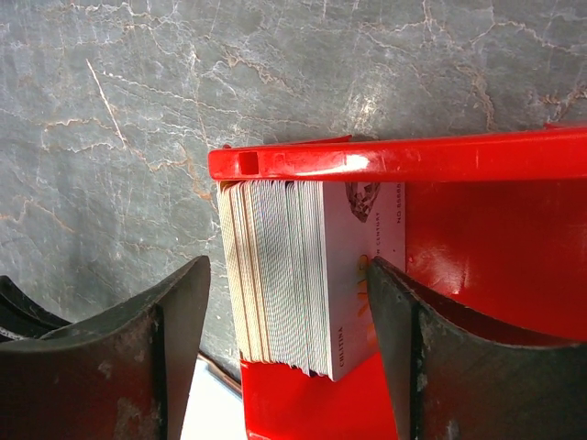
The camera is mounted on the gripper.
What's the spatial distance between pixel (x=410, y=257) and pixel (x=466, y=263) (inches)? 1.0 inches or so.
what's the real distance pixel (x=429, y=328) to pixel (x=204, y=212)
(in inches) It comes to 7.1 inches.
What's the straight distance from pixel (x=428, y=97) over to pixel (x=472, y=321) (inches)? Approximately 4.2 inches.
Which is at less depth: pixel (x=466, y=263) or pixel (x=472, y=321)? The closer one is pixel (x=472, y=321).
closer one? pixel (x=204, y=212) / pixel (x=428, y=97) That's pixel (x=428, y=97).
